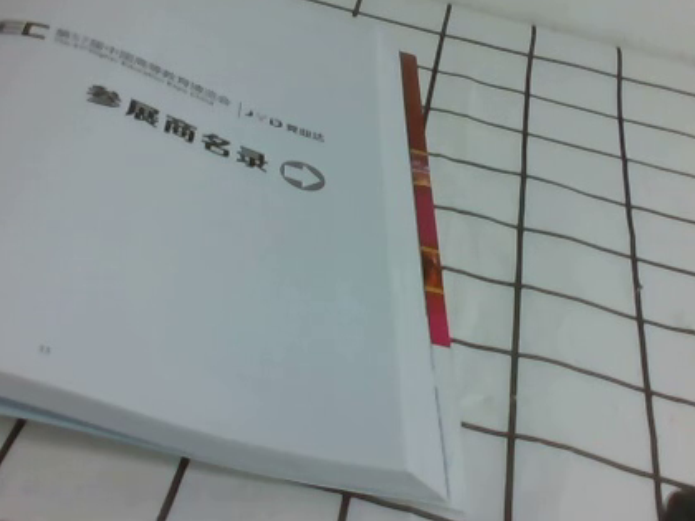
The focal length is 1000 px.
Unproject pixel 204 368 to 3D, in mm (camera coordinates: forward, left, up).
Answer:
(310, 44, -33)

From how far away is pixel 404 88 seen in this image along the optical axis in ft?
1.599

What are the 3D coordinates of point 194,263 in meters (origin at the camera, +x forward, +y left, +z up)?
(0.344, 0.053, -0.001)

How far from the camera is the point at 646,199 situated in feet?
1.526

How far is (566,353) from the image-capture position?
372 mm

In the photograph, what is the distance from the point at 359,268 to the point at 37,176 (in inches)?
4.55

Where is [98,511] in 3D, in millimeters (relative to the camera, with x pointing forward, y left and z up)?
(278, 69, -70)

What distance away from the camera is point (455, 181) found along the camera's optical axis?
1.455 feet

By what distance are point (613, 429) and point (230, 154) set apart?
17.6cm

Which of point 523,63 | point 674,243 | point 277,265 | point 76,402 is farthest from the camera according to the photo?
point 523,63

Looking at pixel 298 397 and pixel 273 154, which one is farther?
pixel 273 154

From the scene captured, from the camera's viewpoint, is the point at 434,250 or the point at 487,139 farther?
the point at 487,139

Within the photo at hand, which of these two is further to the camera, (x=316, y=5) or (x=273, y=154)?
(x=316, y=5)

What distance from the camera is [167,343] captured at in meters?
0.313

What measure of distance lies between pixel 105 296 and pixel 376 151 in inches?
6.09

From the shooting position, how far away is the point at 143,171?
35.8 centimetres

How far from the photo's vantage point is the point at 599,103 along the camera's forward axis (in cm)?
52.8

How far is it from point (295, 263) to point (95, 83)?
10.3cm

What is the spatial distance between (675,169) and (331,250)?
0.210 metres

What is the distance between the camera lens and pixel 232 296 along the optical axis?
33.7 cm

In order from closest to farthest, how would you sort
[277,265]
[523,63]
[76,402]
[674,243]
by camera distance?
[76,402]
[277,265]
[674,243]
[523,63]

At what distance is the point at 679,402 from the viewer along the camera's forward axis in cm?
36.5

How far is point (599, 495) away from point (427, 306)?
0.090m
